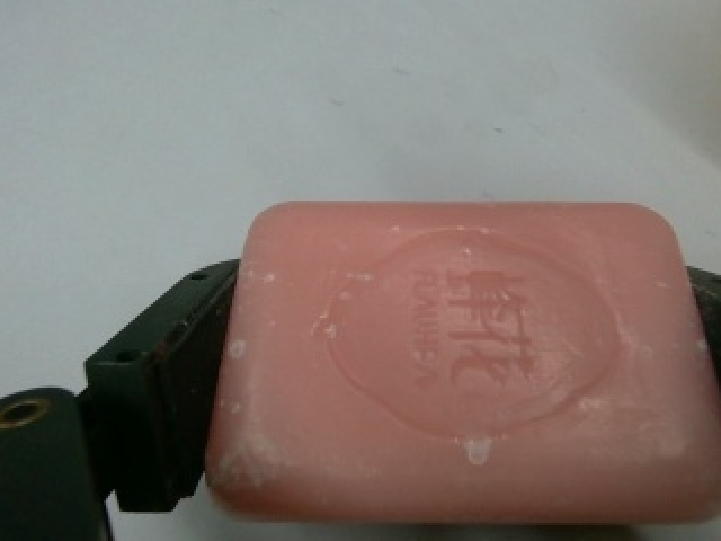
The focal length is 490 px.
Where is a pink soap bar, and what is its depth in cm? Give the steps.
Location: (467, 382)
Edges: (224, 362), (708, 362)
Span in pixels = 708 − 224 = 484 px
Physical span ≈ 7.3 cm
Distance from the camera = focal length × physical span / span in pixels = 490 × 7.3 / 484 = 7.4 cm
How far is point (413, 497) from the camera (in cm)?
6.4
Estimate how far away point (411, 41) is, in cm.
15.6
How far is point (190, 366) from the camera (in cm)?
7.0
